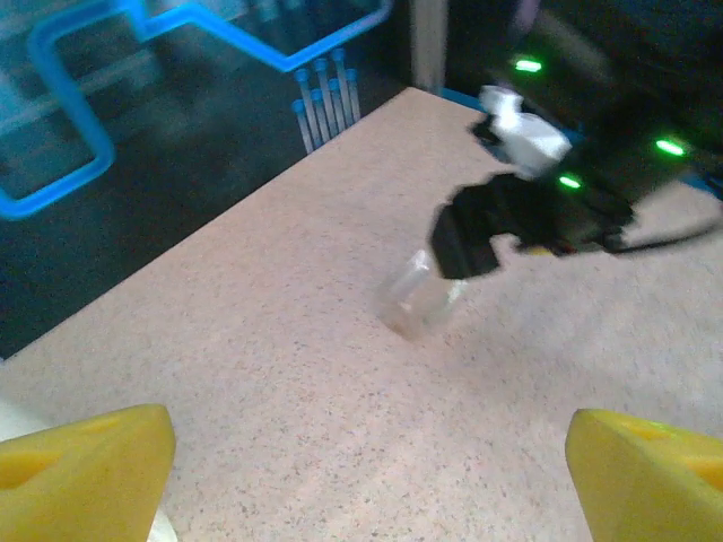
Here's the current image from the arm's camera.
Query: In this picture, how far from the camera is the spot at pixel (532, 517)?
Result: Maybe 35.7 centimeters.
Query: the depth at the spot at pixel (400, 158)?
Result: Estimated at 68.1 centimeters.
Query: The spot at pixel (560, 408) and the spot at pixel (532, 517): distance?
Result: Around 10.2 centimeters, point to point.
